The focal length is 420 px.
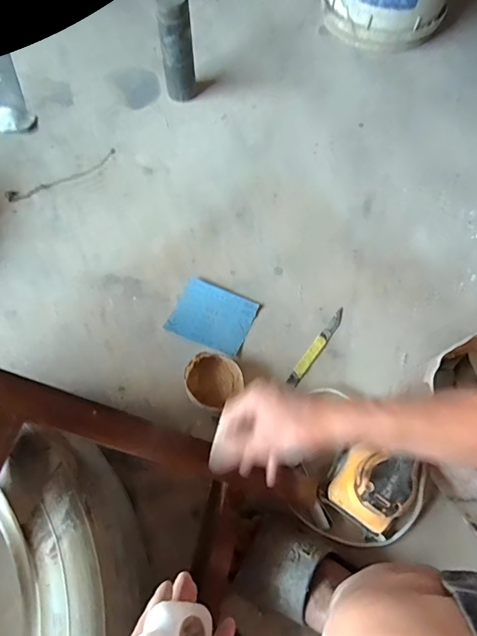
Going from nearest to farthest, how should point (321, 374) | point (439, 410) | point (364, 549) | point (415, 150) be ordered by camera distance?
point (439, 410)
point (364, 549)
point (321, 374)
point (415, 150)

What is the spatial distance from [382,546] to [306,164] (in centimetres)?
71.4

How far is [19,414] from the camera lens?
42.1cm

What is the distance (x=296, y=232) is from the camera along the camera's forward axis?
0.827m

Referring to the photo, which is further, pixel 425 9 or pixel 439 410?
pixel 425 9

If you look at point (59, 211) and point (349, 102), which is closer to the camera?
point (59, 211)

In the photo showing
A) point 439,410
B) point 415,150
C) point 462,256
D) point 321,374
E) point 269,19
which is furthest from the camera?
point 269,19

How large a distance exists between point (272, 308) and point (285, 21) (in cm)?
79.7

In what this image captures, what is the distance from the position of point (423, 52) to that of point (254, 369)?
91.9cm

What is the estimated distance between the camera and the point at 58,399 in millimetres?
445

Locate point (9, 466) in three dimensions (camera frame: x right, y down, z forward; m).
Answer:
(-0.243, 0.158, 0.441)

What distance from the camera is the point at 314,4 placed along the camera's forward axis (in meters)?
1.094

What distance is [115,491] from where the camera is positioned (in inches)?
20.72

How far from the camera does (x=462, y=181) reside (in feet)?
2.875

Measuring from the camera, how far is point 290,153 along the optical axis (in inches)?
35.34

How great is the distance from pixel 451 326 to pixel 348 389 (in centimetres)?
22.1

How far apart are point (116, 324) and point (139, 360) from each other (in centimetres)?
8.2

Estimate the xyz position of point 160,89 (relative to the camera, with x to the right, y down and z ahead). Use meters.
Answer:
(-0.185, -0.540, 0.975)

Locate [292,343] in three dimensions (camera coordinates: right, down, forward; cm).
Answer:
(9.4, 4.4, 72.7)

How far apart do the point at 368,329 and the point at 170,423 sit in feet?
1.236

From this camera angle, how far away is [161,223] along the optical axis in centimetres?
82.2

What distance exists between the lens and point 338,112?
94.9cm

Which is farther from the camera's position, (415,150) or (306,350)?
(415,150)
